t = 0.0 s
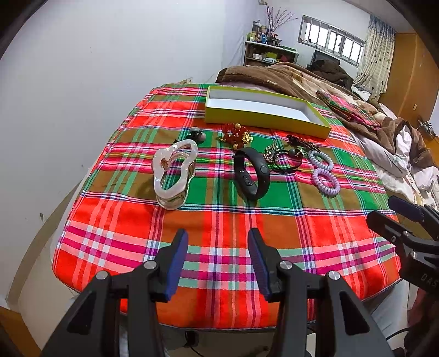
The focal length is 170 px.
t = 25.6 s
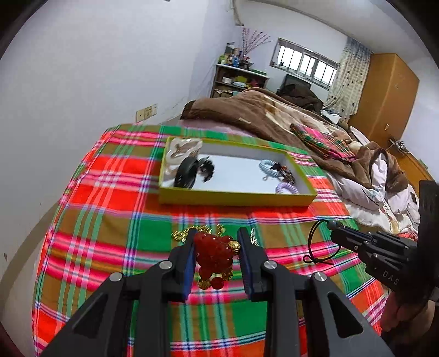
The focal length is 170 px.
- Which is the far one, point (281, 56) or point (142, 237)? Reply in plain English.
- Point (281, 56) sits farther back.
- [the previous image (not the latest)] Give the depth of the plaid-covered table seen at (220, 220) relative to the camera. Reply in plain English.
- The plaid-covered table seen at (220, 220) sits about 179 millimeters away.
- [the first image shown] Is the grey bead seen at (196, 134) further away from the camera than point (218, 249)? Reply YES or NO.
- YES
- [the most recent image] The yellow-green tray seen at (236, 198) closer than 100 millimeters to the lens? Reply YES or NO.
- NO
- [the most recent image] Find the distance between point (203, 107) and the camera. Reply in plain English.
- Around 538 millimeters.
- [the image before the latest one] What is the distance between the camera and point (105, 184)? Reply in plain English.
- The depth is 199 millimeters.
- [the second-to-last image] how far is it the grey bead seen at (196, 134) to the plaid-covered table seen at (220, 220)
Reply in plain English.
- The distance is about 146 millimeters.
